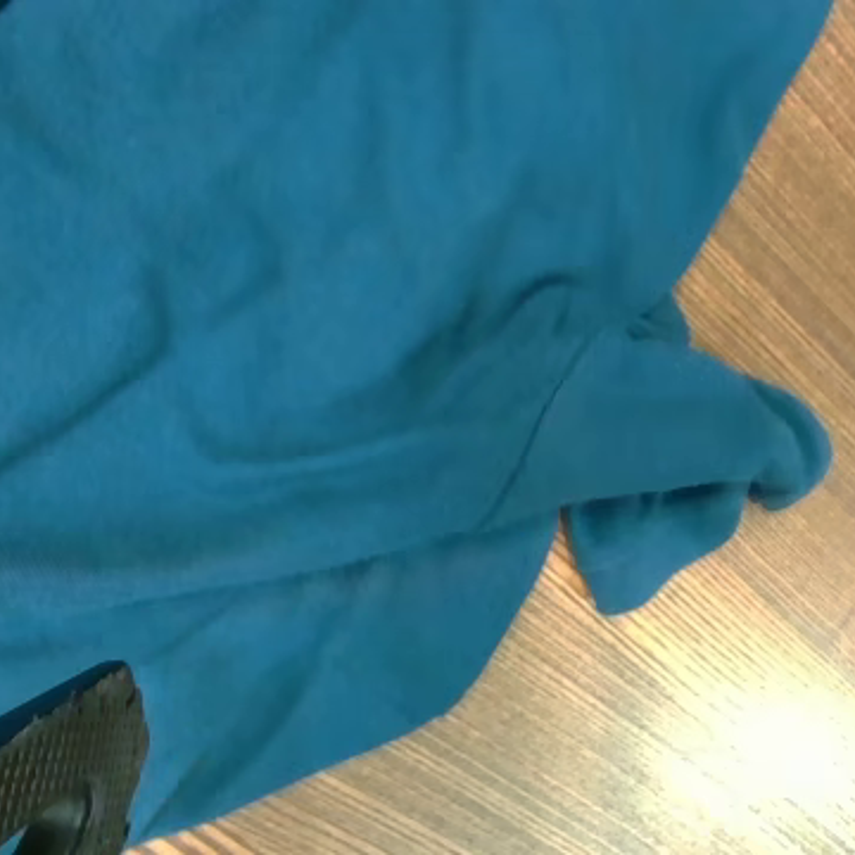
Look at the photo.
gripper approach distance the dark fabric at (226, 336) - 5.0 in
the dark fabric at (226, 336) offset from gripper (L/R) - left by 3.1 in
